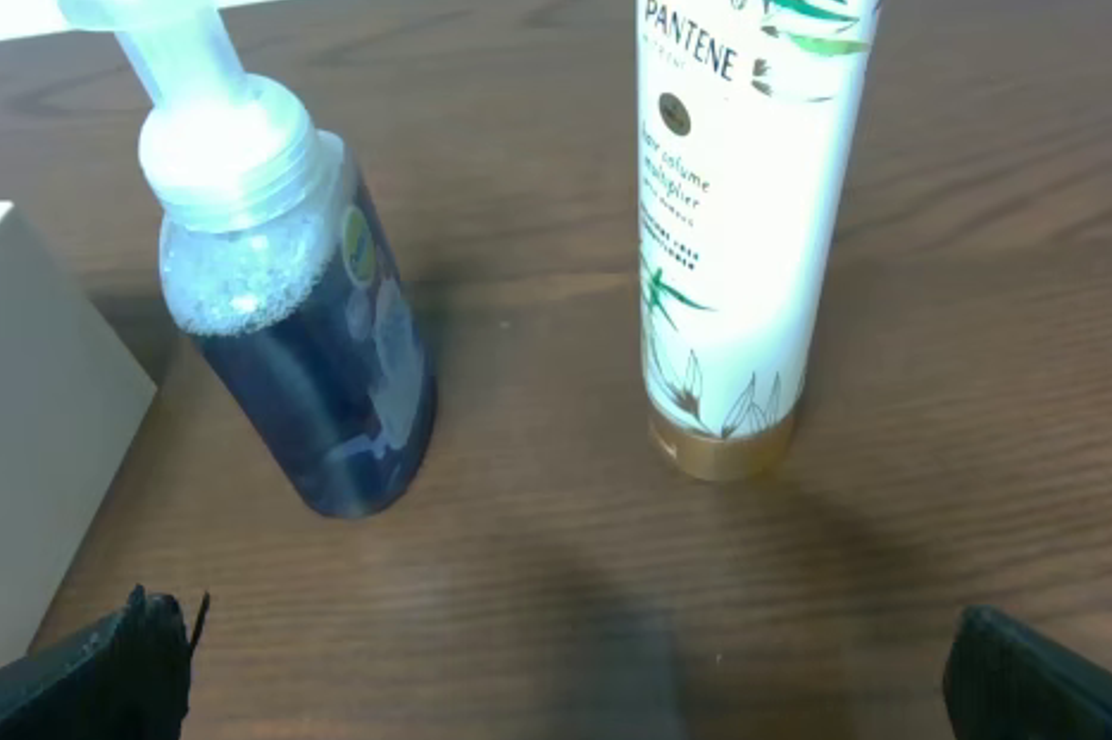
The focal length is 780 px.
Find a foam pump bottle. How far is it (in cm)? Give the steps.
Pixel: (277, 267)
Edge pixels: (161, 258), (362, 185)
Apparent size = √((362 − 161)² + (258 − 185)²) = 214 px
Real size ≈ 5.5 cm
Distance = focal length × real size ÷ apparent size = 780 × 5.5 ÷ 214 = 20.0 cm
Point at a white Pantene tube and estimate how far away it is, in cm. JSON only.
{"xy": [758, 24], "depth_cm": 13.7}
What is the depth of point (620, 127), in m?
0.390
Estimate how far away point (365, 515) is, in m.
0.256
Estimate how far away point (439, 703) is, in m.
0.215
